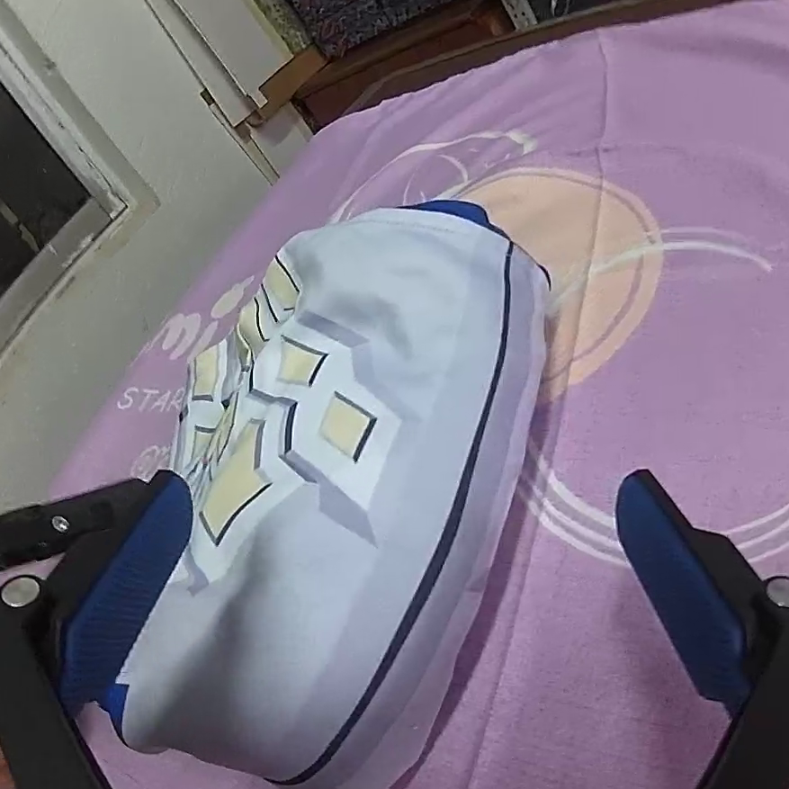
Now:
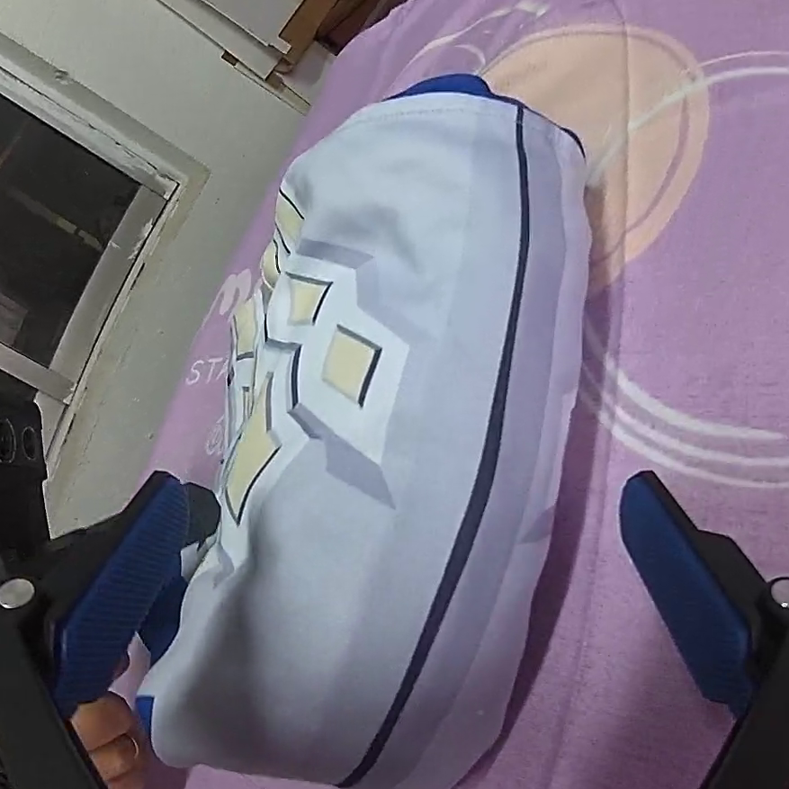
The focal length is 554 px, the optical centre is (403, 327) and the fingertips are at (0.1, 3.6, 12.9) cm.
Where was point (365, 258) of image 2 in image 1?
[361, 340]
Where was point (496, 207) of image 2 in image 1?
[483, 323]
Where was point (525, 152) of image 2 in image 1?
[510, 281]
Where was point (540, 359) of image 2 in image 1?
[500, 450]
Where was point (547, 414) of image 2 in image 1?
[498, 494]
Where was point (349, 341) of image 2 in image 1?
[346, 407]
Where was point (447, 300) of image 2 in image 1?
[436, 390]
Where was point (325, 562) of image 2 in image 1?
[316, 585]
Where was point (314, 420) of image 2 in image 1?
[309, 466]
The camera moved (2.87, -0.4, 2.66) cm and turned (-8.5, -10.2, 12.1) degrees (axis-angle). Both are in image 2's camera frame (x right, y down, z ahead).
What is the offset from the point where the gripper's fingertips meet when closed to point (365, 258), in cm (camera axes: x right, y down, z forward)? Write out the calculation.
Same point in image 1: (361, 340)
Lens distortion: small
Without the rotation = (361, 340) rotated by (8.5, 10.2, -12.1) degrees = (454, 256)
Shift in x = 454 − 365 = 89 px
Pixels from centre = 454 − 403 = 51 px
Depth = (focal length × move right − pixels from centre × move ahead) ÷ shift = (554 × 2.87 − 51 × 2.66) ÷ 89 = (1589.98 − 135.66) ÷ 89 = 1454.32 ÷ 89 = 16.3 cm
Right of the camera = (x − centre x) × depth ÷ focal length = (365 − 403) × 16.3 ÷ 554 = -1.1 cm
Down from the camera = (y − centre y) × depth ÷ focal length = (258 − 327) × 16.3 ÷ 554 = -2.0 cm
From the fingertips = (right, down, depth) − fingertips = (-1.1, -2.0, 16.3) − (0.1, 3.6, 12.9) = (-1.2, -5.6, 3.4) cm
Is that point where the fingertips would close? no
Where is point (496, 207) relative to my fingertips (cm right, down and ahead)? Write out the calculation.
Same point in image 1: (483, 323)
Lens distortion: small
Without the rotation = (483, 323) rotated by (8.5, 10.2, -12.1) degrees = (577, 210)
Shift in x = 577 − 496 = 81 px
Pixels from centre = 577 − 403 = 174 px
Depth = (focal length × move right − pixels from centre × move ahead) ÷ shift = (554 × 2.87 − 174 × 2.66) ÷ 81 = (1589.98 − 462.84) ÷ 81 = 1127.14 ÷ 81 = 13.9 cm
Right of the camera = (x − centre x) × depth ÷ focal length = (496 − 403) × 13.9 ÷ 554 = 2.3 cm
Down from the camera = (y − centre y) × depth ÷ focal length = (207 − 327) × 13.9 ÷ 554 = -3.0 cm
From the fingertips = (right, down, depth) − fingertips = (2.3, -3.0, 13.9) − (0.1, 3.6, 12.9) = (2.2, -6.6, 1.0) cm
Is that point where the fingertips would close? no
